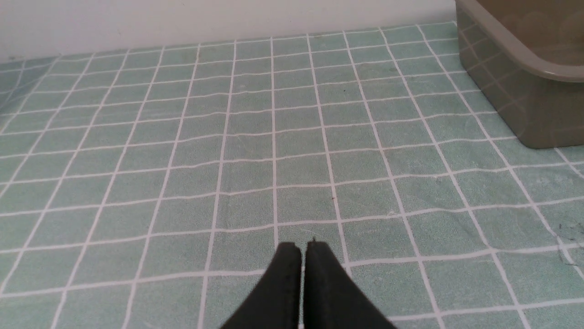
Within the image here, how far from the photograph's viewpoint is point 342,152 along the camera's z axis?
1.172 ft

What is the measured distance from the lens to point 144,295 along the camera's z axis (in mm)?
261

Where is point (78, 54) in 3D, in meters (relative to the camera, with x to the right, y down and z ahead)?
(-0.280, -0.150, 0.538)

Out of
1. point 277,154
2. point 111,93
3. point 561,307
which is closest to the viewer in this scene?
point 561,307

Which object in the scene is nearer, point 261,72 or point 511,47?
point 511,47

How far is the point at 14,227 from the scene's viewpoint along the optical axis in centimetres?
31.3

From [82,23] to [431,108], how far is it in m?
0.440

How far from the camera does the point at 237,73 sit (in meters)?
0.472

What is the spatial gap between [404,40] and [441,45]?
0.144 ft

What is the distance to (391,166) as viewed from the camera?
341 mm

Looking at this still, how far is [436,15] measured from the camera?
0.542m

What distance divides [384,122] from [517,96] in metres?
0.110

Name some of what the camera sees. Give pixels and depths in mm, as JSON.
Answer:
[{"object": "bin", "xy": [524, 87], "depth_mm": 307}]

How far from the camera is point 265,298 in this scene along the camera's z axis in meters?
0.085

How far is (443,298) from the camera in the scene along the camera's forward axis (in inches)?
9.83

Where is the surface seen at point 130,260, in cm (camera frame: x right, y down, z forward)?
(-11.2, 6.2, 28.3)

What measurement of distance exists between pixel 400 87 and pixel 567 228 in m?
0.207

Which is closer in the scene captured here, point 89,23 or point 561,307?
point 561,307
